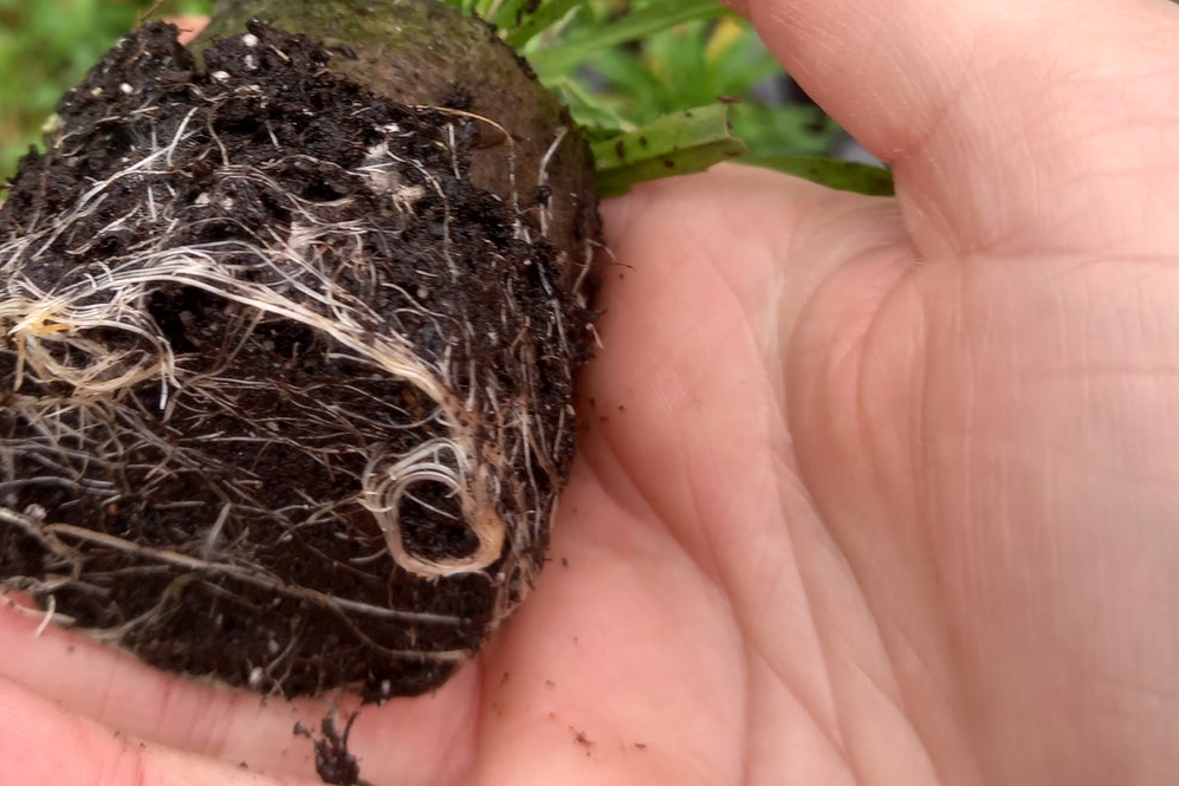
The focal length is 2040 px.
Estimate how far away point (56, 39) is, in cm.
21.4
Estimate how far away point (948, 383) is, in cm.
14.9
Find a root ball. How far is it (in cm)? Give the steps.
Pixel: (278, 344)
Opposite edges: (135, 651), (438, 6)
Span in the image = sqrt((438 - 135)**2 + (651 - 6)**2) = 713 px
True span ~ 5.4 cm
Distance = focal length * true span / span in the image = 2040 * 5.4 / 713 = 15.5 cm
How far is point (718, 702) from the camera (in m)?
0.166
